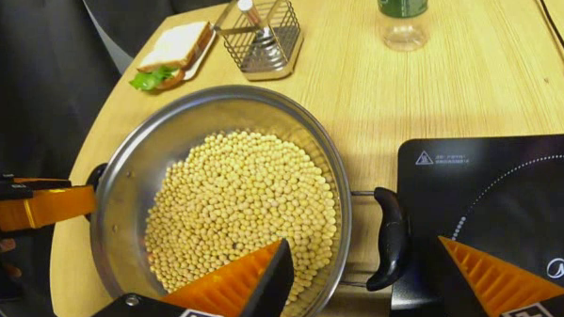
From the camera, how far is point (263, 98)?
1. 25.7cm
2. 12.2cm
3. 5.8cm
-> 1
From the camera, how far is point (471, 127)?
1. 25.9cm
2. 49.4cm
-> 1
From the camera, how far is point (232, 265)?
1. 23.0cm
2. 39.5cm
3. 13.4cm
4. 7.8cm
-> 3
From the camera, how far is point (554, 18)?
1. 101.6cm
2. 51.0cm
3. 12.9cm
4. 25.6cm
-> 4
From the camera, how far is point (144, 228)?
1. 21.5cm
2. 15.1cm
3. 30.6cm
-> 3
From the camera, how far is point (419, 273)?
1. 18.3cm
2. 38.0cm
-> 1
